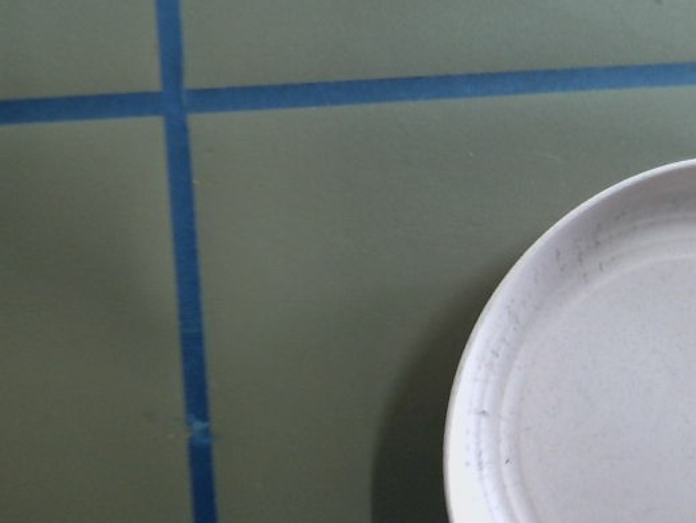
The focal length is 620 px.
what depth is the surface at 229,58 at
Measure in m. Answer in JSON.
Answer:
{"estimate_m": 0.255}
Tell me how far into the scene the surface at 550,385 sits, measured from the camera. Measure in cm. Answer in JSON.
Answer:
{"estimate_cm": 26.4}
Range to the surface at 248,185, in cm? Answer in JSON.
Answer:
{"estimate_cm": 25.7}
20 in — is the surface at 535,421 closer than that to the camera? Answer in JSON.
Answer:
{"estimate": true}
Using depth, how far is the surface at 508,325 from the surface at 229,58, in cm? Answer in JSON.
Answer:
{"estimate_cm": 15.6}
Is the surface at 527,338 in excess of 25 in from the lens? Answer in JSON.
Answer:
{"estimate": false}
